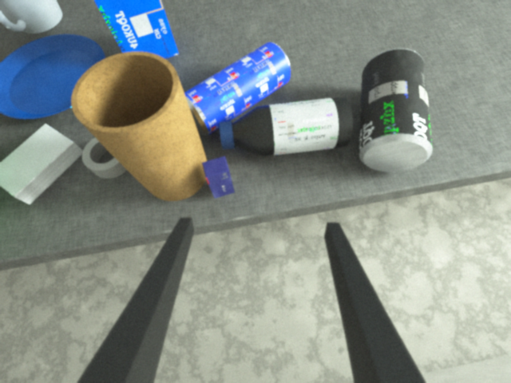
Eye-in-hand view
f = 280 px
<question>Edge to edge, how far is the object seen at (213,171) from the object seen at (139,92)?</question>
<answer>0.3 inches</answer>
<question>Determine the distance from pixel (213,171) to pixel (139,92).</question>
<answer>3.8 inches</answer>
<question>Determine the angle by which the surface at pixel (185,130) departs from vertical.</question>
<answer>0 degrees</answer>
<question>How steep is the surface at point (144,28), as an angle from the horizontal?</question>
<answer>90 degrees</answer>
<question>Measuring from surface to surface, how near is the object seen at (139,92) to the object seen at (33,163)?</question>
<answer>3.2 inches</answer>
